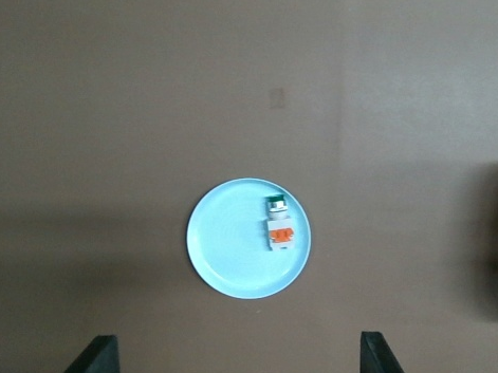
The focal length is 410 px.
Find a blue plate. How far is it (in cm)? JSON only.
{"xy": [233, 257], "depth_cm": 63.3}
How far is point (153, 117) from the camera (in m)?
0.613
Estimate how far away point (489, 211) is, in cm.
63.1
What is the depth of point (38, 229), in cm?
62.9
